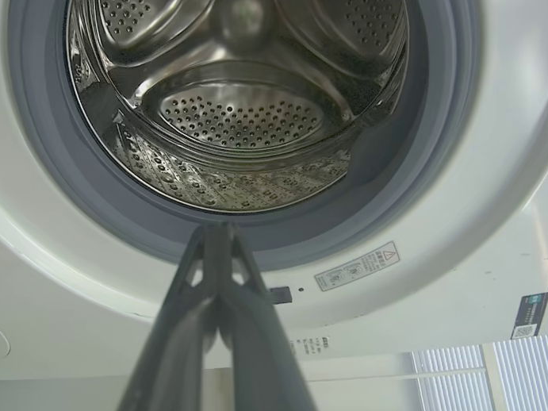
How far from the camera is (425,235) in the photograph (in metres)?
0.370

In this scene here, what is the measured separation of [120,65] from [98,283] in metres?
0.424

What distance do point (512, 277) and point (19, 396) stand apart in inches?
28.41

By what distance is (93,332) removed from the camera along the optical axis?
0.421 meters

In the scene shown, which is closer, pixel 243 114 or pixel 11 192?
pixel 11 192

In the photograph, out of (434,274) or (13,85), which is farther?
(434,274)

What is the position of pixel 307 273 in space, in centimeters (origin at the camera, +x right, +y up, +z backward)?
(3.2, -6.9, -39.9)

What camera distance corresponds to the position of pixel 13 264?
360 mm

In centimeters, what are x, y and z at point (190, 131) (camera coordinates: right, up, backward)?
(-16.0, 14.2, -73.5)

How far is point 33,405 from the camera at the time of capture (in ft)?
2.031

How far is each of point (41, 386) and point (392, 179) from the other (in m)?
0.680

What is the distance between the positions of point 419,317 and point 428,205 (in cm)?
12.4

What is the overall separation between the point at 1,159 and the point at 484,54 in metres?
0.390

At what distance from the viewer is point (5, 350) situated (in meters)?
0.450

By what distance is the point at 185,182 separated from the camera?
0.685m

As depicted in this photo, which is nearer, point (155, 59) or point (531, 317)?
point (531, 317)

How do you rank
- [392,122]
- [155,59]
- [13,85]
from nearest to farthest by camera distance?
[13,85]
[392,122]
[155,59]

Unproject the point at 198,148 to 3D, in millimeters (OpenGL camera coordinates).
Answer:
(-147, 109, -745)

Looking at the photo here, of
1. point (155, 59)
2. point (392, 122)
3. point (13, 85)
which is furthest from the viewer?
point (155, 59)

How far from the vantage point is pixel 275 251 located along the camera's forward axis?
1.240ft

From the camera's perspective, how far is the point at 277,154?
782 mm

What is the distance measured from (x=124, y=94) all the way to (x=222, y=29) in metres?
0.210

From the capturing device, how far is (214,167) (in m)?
0.738
